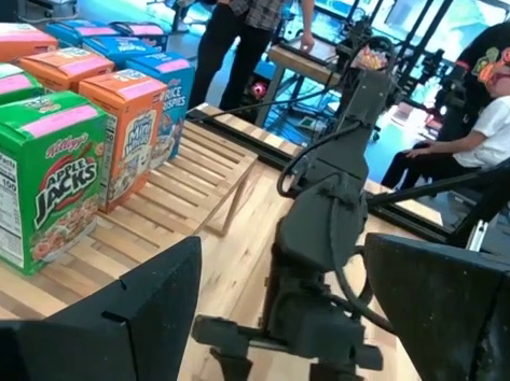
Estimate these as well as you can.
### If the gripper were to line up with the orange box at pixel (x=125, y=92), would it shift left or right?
I'm going with left.

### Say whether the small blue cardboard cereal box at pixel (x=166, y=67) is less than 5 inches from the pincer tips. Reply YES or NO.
NO.

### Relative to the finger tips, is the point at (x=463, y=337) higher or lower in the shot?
The point at (x=463, y=337) is lower in the shot.

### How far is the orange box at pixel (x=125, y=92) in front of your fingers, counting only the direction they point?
19.5 centimeters more.

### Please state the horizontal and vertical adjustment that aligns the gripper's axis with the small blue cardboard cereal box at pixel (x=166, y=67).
The gripper should go 9.6 centimeters left and 5.3 centimeters up.

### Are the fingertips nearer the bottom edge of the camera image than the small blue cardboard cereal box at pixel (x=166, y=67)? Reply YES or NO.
YES.

